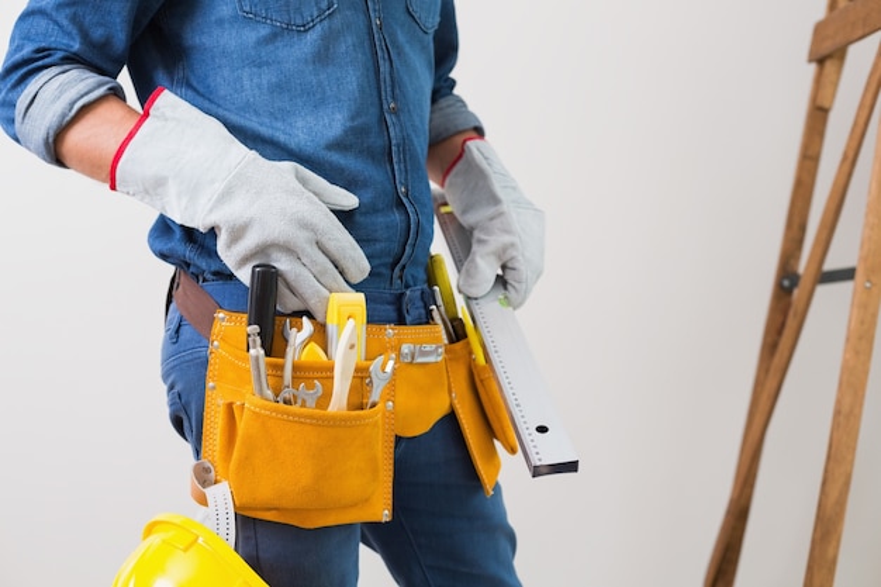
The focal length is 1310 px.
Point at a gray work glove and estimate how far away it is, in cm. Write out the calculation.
Position in the image: (242, 203)
Endpoints: (132, 130), (360, 279)
Size in pixels = sqrt((360 - 132)^2 + (279 - 130)^2) = 272 px
Actual size: about 25.2 cm
Distance from the camera = focal length * actual size / size in pixels = 1310 * 25.2 / 272 = 121.4 cm
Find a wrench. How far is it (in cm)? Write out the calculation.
Position in the image: (294, 348)
Endpoints: (282, 392), (303, 317)
Size in pixels = sqrt((303 - 282)^2 + (392 - 317)^2) = 78 px
Actual size: about 7.2 cm
Distance from the camera = focal length * actual size / size in pixels = 1310 * 7.2 / 78 = 120.9 cm
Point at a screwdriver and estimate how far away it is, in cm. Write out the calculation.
Position in the image: (263, 301)
Endpoints: (262, 263), (266, 355)
Size in pixels = sqrt((266 - 262)^2 + (355 - 263)^2) = 92 px
Actual size: about 8.4 cm
Distance from the camera = focal length * actual size / size in pixels = 1310 * 8.4 / 92 = 119.6 cm
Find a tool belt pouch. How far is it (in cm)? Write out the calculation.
Position in the image: (296, 438)
Endpoints: (208, 370), (389, 514)
Size in pixels = sqrt((389 - 208)^2 + (514 - 370)^2) = 231 px
Actual size: about 21.5 cm
Distance from the camera = focal length * actual size / size in pixels = 1310 * 21.5 / 231 = 121.9 cm
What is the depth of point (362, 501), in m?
1.26
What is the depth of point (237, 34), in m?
1.27
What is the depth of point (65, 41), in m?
1.22
